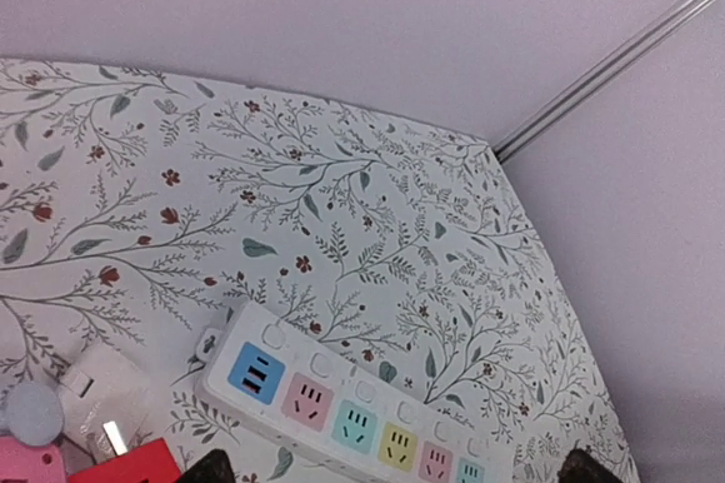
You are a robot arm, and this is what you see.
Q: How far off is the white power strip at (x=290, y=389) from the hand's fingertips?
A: 20.5 cm
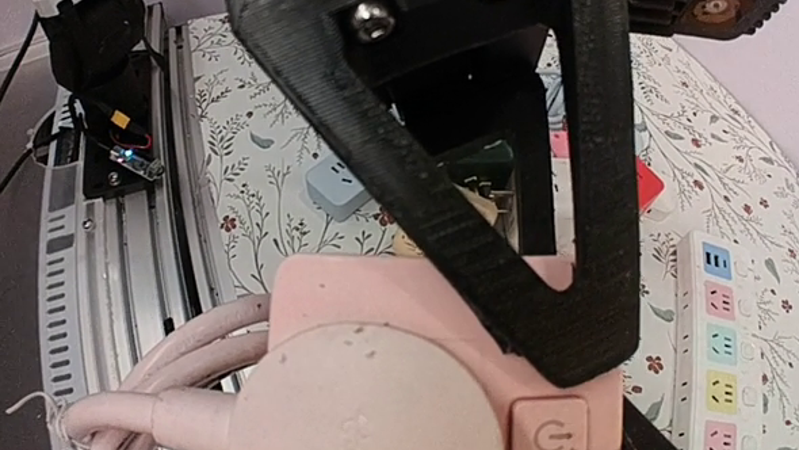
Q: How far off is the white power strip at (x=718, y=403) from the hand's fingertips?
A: 30.9 cm
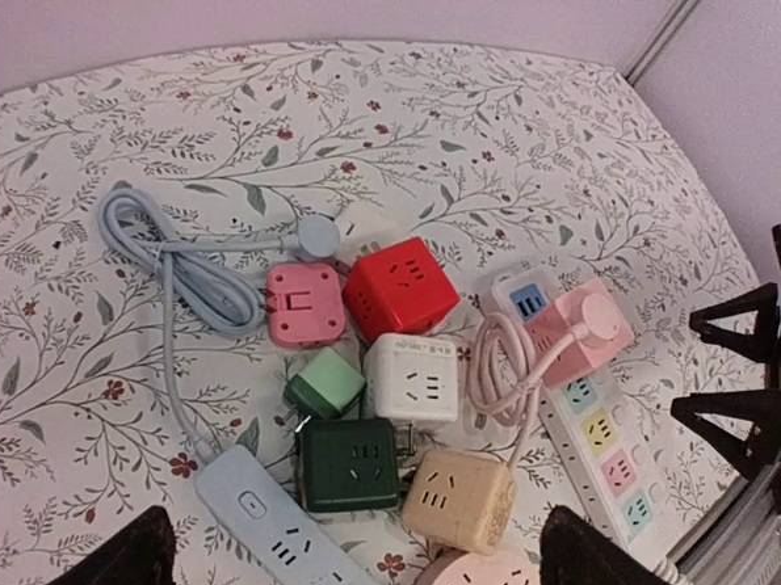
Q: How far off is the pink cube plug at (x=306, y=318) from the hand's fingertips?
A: 24.7 cm
